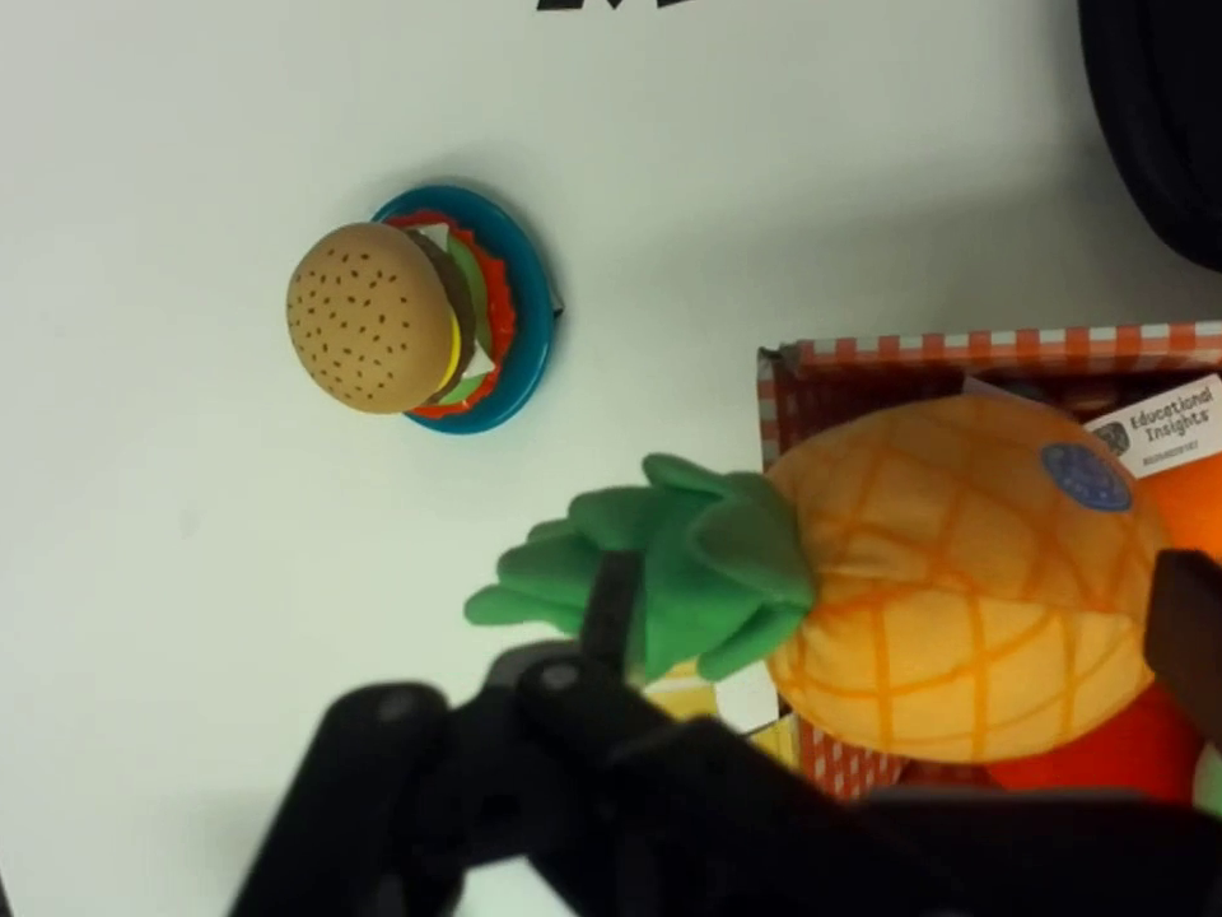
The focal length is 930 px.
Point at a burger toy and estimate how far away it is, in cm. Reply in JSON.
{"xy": [420, 297], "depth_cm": 31.7}
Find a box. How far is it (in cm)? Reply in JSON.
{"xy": [834, 383], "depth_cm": 26.3}
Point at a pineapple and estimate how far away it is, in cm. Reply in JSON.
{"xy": [924, 564], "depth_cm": 18.7}
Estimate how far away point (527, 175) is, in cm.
35.3
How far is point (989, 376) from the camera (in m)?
0.26
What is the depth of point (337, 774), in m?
0.10
